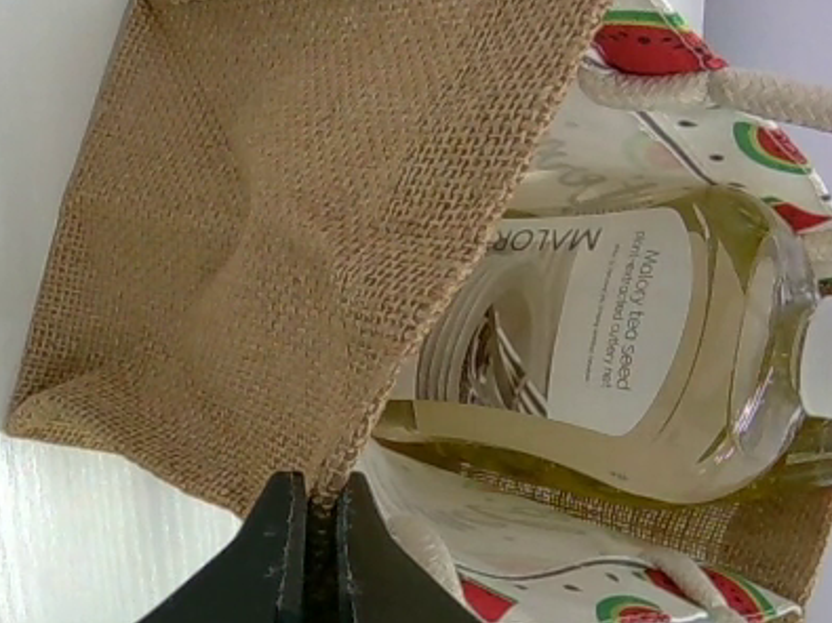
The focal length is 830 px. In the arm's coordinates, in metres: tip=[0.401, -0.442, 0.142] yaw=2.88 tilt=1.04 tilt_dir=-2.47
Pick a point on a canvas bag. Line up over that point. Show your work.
Canvas bag: at (260, 217)
Going straight down, the gripper lands at: (210, 469)
Error right in the image ~ 0.018 m
Error up in the image ~ 0.053 m
Image right, in the arm's axes = (cos(yaw), sin(yaw)) = (cos(2.88), sin(2.88)) = (-0.966, 0.259)
Image up, in the arm's axes = (-sin(yaw), cos(yaw)) = (-0.259, -0.966)
Move = error right * image right + error up * image up = 0.018 * (-0.966, 0.259) + 0.053 * (-0.259, -0.966) = (-0.031, -0.047) m
Goal = tip + move = (0.401, -0.442) + (-0.031, -0.047) = (0.370, -0.489) m
Distance to move = sqrt((-0.031)**2 + (-0.047)**2) = 0.056 m
Lined up to begin with (within 0.02 m)? 0.056 >= 0.02, so no
